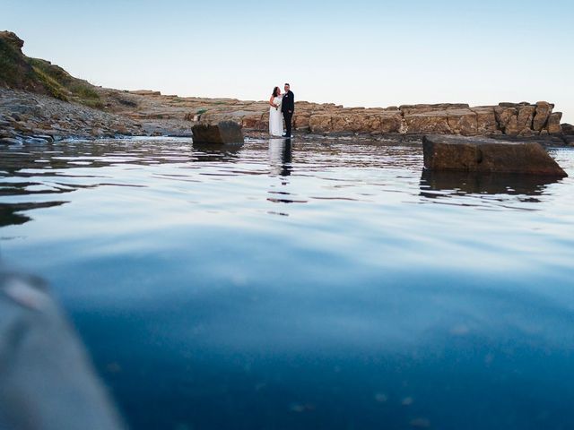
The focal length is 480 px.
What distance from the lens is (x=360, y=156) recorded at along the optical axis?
11172 millimetres

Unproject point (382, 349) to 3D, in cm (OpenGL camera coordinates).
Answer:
(22, -32, -113)

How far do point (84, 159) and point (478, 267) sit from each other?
5.75m

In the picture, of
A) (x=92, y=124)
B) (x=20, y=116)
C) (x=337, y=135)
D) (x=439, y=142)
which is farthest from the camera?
(x=337, y=135)

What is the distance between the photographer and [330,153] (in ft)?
38.3

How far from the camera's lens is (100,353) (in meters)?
1.07

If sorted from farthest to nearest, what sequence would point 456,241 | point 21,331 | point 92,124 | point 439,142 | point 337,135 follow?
1. point 337,135
2. point 92,124
3. point 439,142
4. point 456,241
5. point 21,331

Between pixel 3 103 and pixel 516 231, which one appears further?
pixel 3 103

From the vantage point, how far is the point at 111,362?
103cm

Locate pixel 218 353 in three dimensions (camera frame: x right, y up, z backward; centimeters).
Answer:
(-15, -31, -108)

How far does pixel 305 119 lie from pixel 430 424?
121 feet

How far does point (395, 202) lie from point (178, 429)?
3.16 meters

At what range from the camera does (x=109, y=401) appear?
89 cm

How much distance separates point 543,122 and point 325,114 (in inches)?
676

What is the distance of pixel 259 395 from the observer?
3.08 ft

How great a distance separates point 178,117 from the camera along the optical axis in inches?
1473

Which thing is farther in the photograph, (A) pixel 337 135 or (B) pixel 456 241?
(A) pixel 337 135

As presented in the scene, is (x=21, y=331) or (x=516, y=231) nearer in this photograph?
(x=21, y=331)

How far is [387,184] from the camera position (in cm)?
518

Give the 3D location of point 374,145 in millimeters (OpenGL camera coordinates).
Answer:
(3401, 2703, -18797)

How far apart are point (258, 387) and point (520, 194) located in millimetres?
4362

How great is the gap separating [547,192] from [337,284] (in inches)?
166

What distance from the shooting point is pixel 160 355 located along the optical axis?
1.07m
